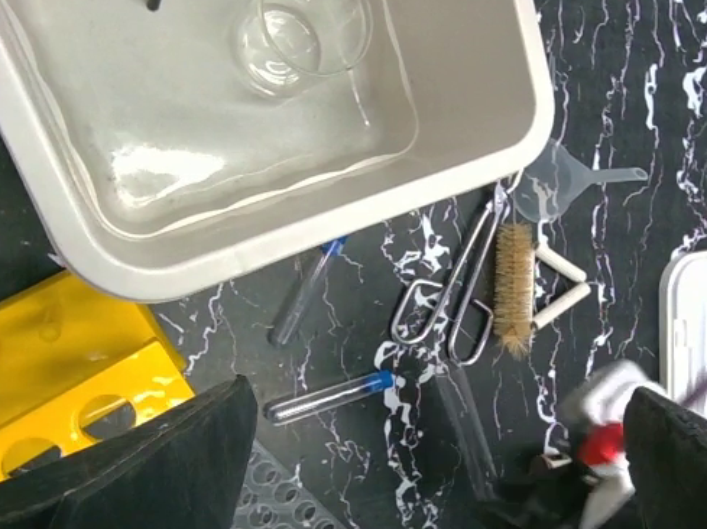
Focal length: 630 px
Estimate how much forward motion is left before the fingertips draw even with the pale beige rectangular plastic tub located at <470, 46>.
Still 21.4 cm.

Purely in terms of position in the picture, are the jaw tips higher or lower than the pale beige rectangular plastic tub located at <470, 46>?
In the picture, the jaw tips appear lower than the pale beige rectangular plastic tub located at <470, 46>.

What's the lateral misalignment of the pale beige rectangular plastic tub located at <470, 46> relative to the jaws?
For the pale beige rectangular plastic tub located at <470, 46>: 1.5 cm to the right.

